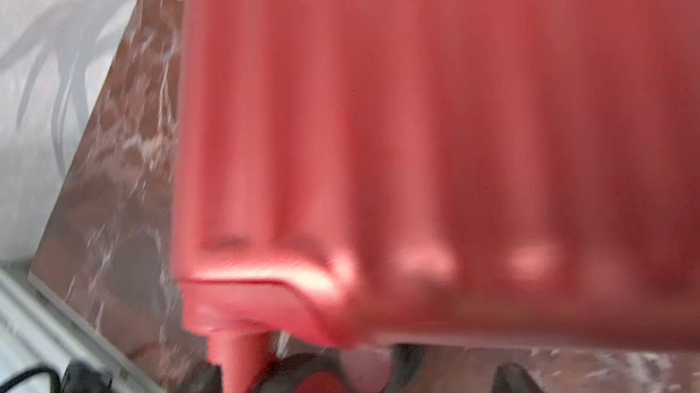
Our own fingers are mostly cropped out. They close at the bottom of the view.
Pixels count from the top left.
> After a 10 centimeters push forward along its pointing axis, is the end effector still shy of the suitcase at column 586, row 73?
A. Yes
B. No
B.
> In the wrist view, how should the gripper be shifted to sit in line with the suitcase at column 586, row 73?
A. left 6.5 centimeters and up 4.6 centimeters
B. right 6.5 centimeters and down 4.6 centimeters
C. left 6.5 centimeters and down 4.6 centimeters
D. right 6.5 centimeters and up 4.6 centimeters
D.
